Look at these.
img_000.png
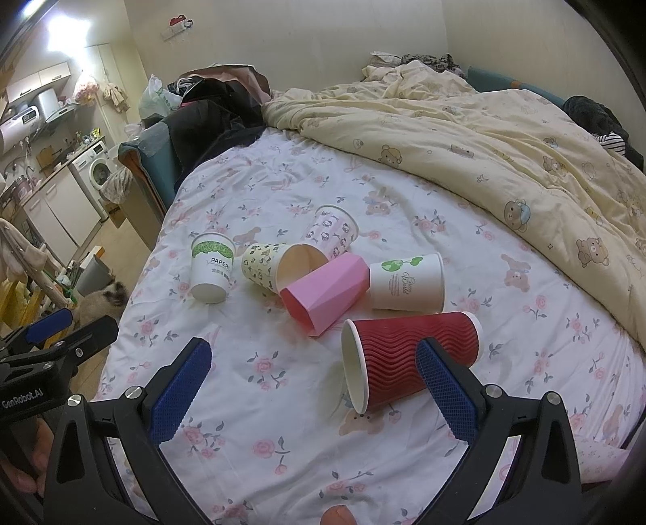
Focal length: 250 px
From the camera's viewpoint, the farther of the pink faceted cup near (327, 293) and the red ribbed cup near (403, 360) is the pink faceted cup.
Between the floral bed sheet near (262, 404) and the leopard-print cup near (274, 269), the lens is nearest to the floral bed sheet.
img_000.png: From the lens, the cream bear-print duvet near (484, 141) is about 16.1 inches away.
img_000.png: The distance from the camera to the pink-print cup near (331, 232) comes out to 12.4 inches.
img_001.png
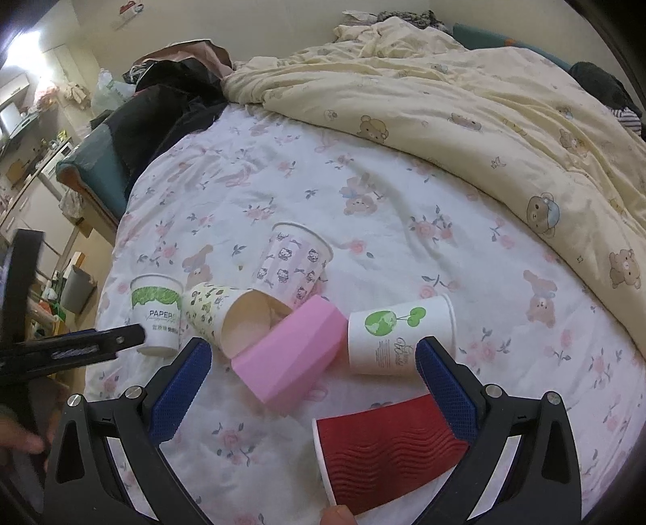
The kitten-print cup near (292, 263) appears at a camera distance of 8.7 inches.
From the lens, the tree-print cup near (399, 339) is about 6.6 inches away.
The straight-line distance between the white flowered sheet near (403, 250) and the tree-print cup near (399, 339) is 5.2 inches.
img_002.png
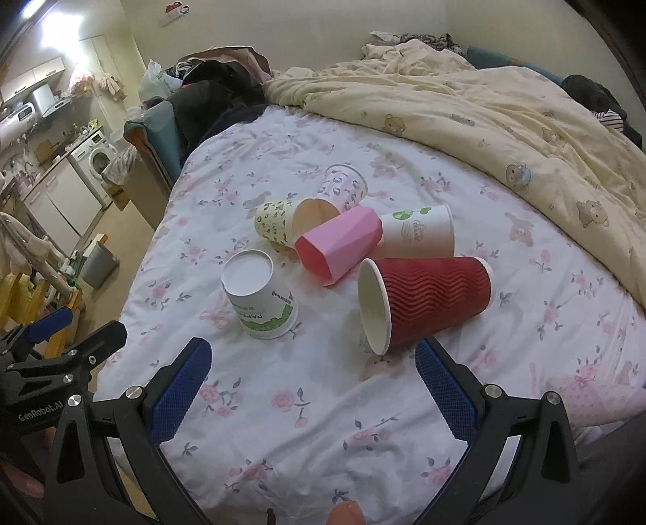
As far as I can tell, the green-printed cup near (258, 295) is 8.5 inches from the camera.
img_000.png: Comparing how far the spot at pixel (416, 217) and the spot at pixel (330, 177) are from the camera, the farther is the spot at pixel (330, 177).
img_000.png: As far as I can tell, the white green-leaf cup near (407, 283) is 9.8 inches from the camera.
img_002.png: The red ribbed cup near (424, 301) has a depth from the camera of 7.3 inches.
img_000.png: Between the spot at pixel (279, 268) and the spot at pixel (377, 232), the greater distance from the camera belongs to the spot at pixel (377, 232).
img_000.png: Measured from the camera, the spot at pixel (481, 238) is 12.5 inches away.
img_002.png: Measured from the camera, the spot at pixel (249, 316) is 9.3 inches away.
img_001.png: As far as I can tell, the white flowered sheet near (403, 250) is 10.7 inches from the camera.
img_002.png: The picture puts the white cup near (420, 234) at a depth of 10.0 inches.
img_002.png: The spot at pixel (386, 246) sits 10.8 inches from the camera.
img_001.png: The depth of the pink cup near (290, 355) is 7.1 inches.
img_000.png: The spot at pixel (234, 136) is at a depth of 33.6 inches.
